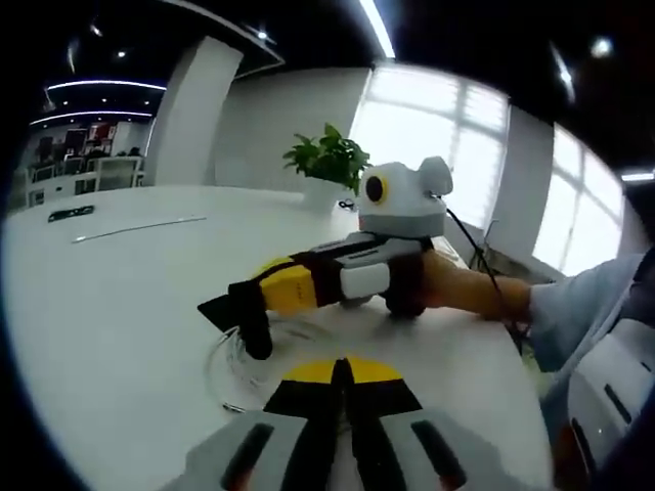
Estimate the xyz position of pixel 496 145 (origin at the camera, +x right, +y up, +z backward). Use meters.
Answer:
(1.590, 1.123, -1.499)

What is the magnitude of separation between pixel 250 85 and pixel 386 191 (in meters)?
3.529

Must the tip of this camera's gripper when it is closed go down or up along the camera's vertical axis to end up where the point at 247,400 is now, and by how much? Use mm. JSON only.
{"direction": "down", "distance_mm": 27}

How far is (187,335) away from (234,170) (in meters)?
1.365

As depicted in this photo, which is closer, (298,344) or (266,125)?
(298,344)

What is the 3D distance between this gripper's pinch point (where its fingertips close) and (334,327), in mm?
57

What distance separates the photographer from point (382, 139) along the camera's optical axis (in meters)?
1.923

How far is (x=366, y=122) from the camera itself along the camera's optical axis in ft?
6.327

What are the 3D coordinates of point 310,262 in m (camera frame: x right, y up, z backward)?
(-0.019, -0.003, -0.153)

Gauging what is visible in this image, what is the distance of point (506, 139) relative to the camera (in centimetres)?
143.6

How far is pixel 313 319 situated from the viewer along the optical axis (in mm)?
183

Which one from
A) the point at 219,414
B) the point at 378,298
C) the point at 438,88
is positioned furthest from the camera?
the point at 438,88

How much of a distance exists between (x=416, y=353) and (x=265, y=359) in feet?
0.410

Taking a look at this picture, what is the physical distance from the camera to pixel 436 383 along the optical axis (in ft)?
0.443

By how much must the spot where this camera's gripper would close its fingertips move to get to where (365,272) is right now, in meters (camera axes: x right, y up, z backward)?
(0.021, 0.041, -0.013)

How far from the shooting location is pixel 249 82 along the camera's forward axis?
2247 mm

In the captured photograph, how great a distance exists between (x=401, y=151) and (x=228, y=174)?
1595mm

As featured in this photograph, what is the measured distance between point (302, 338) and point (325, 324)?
3.0 centimetres

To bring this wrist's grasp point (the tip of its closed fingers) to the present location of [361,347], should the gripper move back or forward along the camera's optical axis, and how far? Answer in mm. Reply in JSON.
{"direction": "forward", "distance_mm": 39}

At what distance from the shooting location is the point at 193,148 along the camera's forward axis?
6.035ft

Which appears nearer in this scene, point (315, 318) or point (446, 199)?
point (315, 318)

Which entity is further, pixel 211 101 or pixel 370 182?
pixel 211 101

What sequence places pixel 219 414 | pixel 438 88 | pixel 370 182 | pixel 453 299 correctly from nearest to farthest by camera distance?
pixel 219 414 → pixel 370 182 → pixel 453 299 → pixel 438 88

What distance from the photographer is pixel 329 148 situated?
726 millimetres

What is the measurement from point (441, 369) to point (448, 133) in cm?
227.0

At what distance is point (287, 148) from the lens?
7.308 feet

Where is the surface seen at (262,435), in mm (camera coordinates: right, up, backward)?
(-22, -51, -43)
